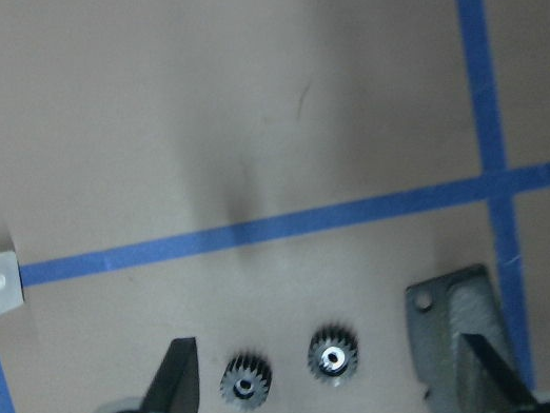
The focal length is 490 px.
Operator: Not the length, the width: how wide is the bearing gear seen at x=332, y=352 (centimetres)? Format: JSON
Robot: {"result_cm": 2.4}
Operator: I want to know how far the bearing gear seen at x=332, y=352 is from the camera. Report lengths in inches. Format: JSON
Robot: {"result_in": 9.3}
